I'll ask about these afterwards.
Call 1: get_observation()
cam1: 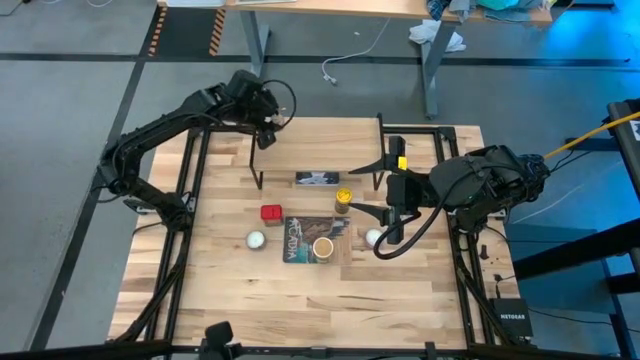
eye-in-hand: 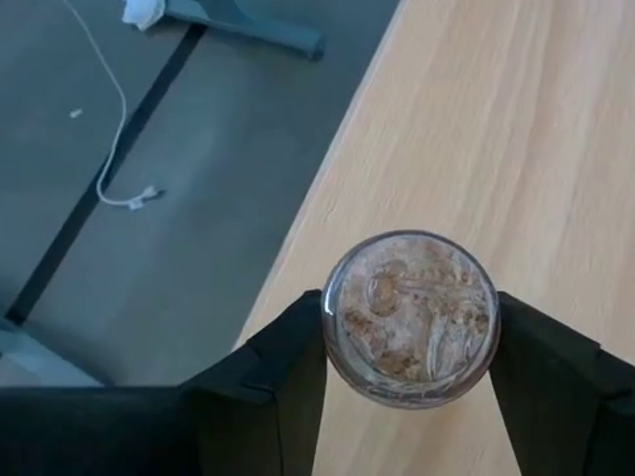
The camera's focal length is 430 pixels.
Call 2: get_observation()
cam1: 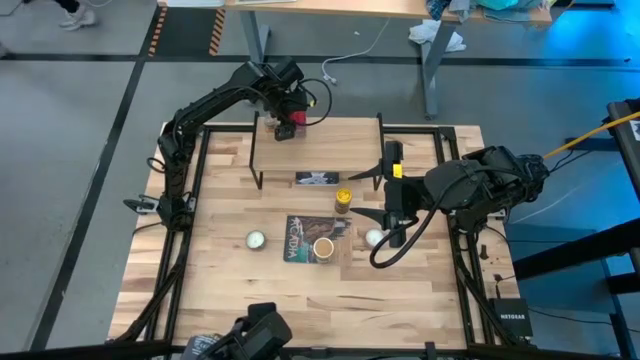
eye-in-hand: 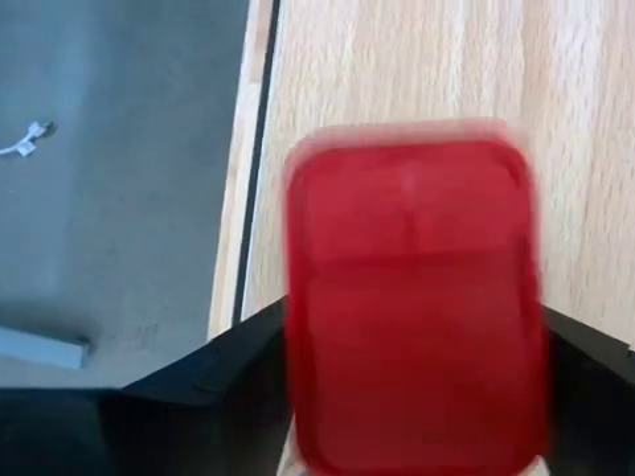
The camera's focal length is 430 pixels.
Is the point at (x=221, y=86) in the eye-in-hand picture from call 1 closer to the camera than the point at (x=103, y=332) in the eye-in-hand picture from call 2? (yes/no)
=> no
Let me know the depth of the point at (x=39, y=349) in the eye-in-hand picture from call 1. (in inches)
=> 45.9 inches
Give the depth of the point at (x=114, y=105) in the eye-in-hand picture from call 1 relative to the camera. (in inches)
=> 59.4 inches
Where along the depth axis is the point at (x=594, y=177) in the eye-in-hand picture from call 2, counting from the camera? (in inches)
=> 5.6 inches
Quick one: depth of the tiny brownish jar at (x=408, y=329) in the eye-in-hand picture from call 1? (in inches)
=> 3.4 inches
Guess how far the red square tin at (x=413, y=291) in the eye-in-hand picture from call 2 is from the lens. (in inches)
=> 3.0 inches
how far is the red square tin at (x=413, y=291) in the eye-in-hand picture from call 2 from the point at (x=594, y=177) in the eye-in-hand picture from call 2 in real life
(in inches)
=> 4.4 inches
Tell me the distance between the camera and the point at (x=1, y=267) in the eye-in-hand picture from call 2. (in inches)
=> 45.7 inches
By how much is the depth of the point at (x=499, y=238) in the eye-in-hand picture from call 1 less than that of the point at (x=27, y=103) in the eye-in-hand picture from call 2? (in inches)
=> 37.7 inches
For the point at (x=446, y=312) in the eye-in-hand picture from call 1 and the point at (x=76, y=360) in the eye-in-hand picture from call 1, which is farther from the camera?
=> the point at (x=76, y=360) in the eye-in-hand picture from call 1
